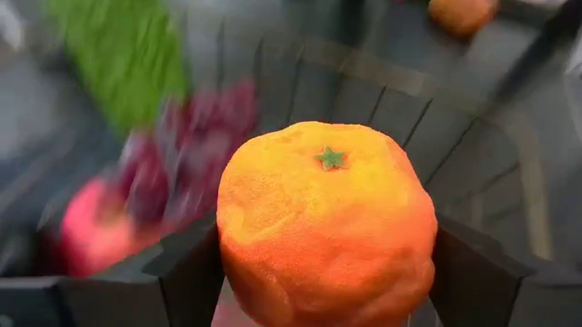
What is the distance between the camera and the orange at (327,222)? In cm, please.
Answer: 7.1cm
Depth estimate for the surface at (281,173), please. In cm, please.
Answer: 8.1cm
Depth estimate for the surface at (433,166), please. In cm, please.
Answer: 30.0cm
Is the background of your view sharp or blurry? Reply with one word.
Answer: Blurry
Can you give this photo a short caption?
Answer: Orange held above a wire basket
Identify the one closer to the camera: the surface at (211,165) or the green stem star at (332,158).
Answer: The green stem star at (332,158)
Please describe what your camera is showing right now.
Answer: A bright orange citrus fruit sits between my dark gripper fingers, with a wire basket and some blurred green, purple and red items behind it.
